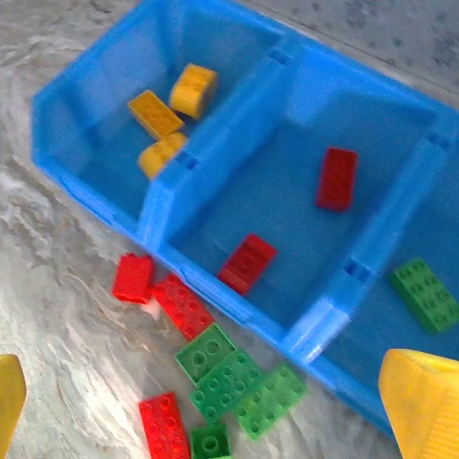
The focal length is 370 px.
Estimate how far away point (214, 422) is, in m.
0.312
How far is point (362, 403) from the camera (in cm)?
28.3
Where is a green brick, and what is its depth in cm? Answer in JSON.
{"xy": [425, 295], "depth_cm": 34.1}
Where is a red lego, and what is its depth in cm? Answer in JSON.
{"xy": [242, 270], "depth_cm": 35.4}
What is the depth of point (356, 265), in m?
0.262
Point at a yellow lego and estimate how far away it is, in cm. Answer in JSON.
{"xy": [193, 90], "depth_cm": 41.5}
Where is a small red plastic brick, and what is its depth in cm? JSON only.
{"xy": [338, 176], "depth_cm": 38.5}
